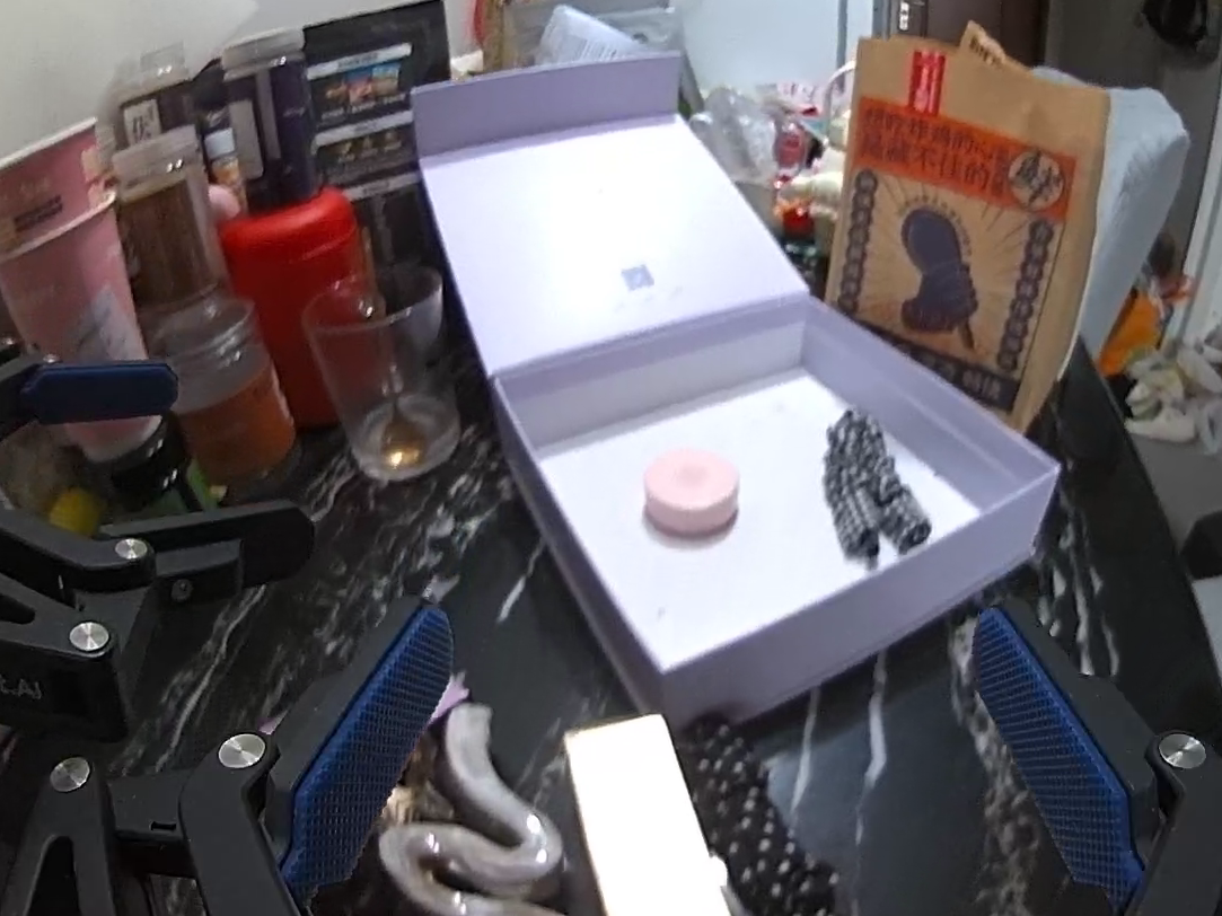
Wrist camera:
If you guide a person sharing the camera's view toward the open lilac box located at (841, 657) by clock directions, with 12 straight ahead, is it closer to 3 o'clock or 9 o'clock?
3 o'clock
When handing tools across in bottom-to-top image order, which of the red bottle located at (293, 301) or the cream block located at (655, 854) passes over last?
the red bottle
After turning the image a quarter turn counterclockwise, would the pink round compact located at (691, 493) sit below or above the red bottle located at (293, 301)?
above
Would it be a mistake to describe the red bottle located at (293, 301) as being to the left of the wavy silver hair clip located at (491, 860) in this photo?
no
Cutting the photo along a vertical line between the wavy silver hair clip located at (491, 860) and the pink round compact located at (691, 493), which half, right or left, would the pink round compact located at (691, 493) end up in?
right
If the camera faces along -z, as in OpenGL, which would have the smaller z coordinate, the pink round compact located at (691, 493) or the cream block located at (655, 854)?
the pink round compact
